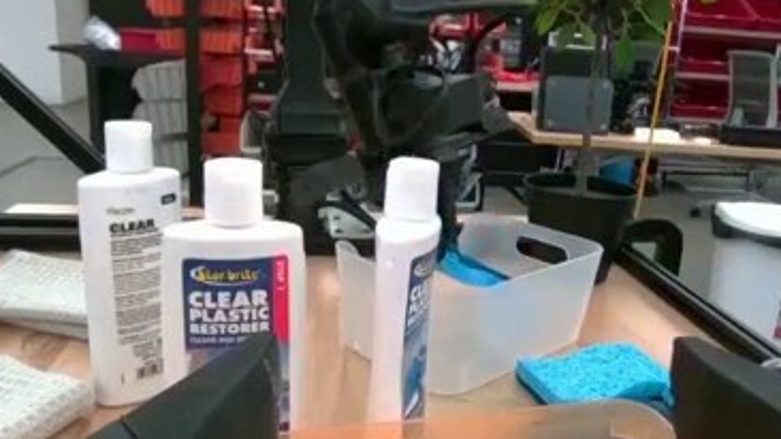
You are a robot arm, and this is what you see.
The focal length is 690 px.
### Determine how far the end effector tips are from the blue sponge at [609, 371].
0.415 meters

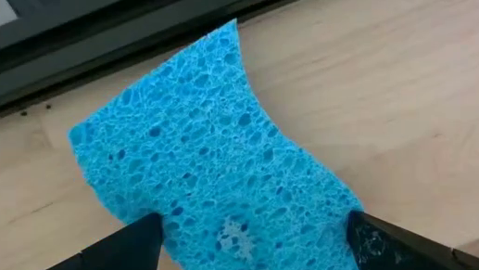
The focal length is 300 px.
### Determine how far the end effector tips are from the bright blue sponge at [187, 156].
0.034 meters

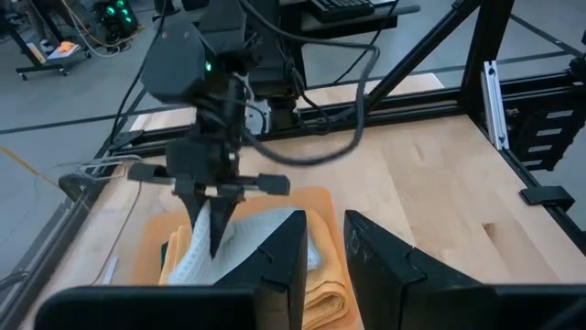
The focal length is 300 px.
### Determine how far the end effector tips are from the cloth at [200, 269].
0.240 meters

